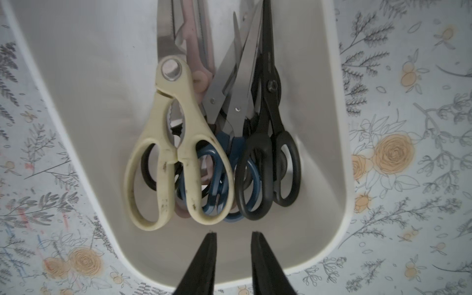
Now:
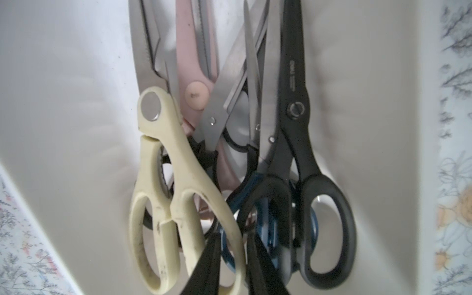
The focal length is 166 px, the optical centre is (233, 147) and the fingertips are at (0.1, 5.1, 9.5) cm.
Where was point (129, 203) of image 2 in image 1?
[131, 150]
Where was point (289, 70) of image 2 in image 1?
[267, 58]
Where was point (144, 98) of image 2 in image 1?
[164, 62]
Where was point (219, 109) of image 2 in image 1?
[218, 92]
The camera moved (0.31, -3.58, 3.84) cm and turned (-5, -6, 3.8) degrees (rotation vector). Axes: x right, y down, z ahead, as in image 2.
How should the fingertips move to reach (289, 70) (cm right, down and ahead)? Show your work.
Match in image 1: (267, 58)
Lens distortion: small, but non-square pixels can throw off triangulation
Depth: about 9.2 cm
Right of the camera: about 3.1 cm
Down from the camera: about -4.0 cm
From the fingertips = (right, down, depth) - fingertips = (3.1, -4.0, 9.2) - (0.1, 5.1, 9.5) = (3.0, -9.1, -0.3) cm
Between the fingers? no
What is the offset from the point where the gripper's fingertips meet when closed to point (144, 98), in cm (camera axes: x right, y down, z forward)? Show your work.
Match in image 1: (164, 62)
Lens distortion: small, but non-square pixels can throw off triangulation
Depth: about 8.5 cm
Right of the camera: about -4.6 cm
Down from the camera: about -2.3 cm
From the fingertips = (right, down, depth) - fingertips = (-4.6, -2.3, 8.5) - (0.1, 5.1, 9.5) = (-4.7, -7.4, -1.0) cm
Between the fingers? no
